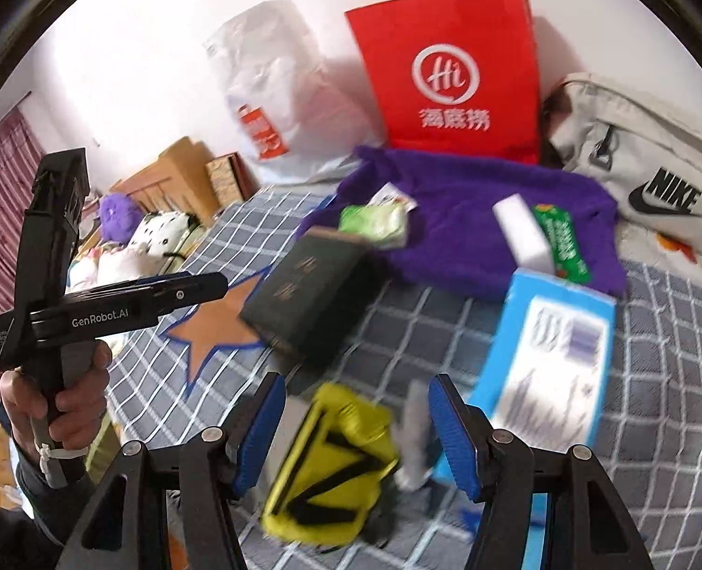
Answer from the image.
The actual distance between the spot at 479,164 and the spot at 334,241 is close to 23.8 cm.
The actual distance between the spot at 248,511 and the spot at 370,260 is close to 25.6 cm.
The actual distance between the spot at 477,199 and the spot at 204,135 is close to 85.9 cm.
